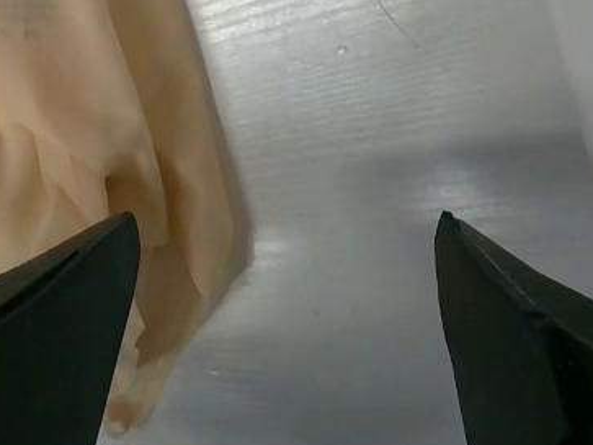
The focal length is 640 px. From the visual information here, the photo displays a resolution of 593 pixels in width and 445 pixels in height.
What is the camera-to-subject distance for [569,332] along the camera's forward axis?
0.272 ft

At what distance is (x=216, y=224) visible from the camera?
0.755 ft

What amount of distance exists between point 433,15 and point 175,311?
14.7 cm

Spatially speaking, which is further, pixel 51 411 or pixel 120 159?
pixel 120 159

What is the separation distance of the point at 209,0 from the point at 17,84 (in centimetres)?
6.9

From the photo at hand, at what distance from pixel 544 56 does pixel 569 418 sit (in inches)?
5.06

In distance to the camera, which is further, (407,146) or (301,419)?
(301,419)

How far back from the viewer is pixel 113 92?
0.205m

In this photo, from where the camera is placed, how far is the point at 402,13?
18.8 cm

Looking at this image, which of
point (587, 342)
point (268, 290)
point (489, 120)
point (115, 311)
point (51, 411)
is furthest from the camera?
point (268, 290)

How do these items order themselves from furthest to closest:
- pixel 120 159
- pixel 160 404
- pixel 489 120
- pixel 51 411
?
pixel 160 404 > pixel 120 159 > pixel 489 120 > pixel 51 411

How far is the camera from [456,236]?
0.426 feet

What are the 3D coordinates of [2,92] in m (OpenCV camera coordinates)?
(-0.098, -0.043, 0.212)

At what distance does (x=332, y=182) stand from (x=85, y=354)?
116 millimetres

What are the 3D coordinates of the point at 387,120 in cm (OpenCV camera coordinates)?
(2.9, -3.3, 20.2)

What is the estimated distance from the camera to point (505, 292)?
9.9cm

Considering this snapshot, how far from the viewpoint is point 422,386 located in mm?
229

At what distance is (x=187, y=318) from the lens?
0.848 ft

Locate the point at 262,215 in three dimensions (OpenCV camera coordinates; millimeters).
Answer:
(-12, -3, 233)

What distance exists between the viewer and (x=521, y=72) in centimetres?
18.0

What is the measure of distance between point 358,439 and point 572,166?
12.9 centimetres

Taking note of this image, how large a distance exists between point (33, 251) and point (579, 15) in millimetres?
189
